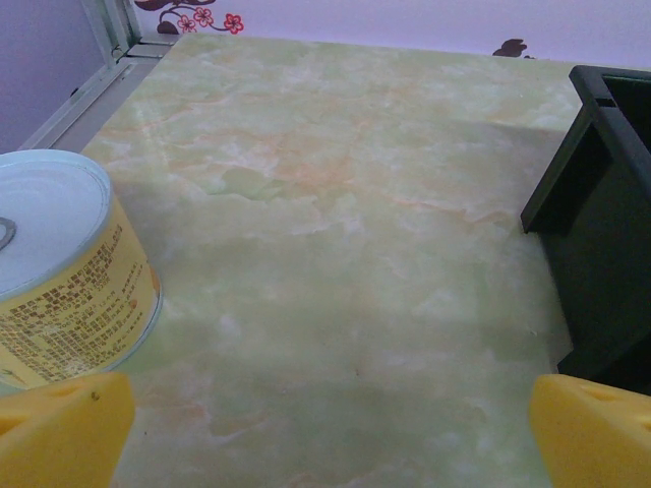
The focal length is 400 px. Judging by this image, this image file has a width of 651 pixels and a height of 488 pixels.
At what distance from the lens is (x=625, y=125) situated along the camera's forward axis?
0.153 meters

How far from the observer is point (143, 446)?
0.146 meters

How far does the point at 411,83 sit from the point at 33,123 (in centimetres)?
32.2

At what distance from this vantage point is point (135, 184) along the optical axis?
0.241 m

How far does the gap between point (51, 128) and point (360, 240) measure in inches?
11.32

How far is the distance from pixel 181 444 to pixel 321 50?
0.342m

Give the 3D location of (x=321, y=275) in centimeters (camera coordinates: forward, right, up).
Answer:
(20.0, -0.2, -1.6)

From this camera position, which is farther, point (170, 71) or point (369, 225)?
point (170, 71)

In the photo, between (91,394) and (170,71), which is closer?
(91,394)

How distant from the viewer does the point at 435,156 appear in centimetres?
26.7

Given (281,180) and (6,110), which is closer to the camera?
(281,180)

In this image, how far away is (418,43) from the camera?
406mm

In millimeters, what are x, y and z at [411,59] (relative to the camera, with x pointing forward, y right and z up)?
(362, 78, 168)

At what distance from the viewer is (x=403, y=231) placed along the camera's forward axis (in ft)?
0.726

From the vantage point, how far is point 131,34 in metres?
0.418

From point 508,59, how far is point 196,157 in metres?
0.299

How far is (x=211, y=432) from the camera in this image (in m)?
0.150
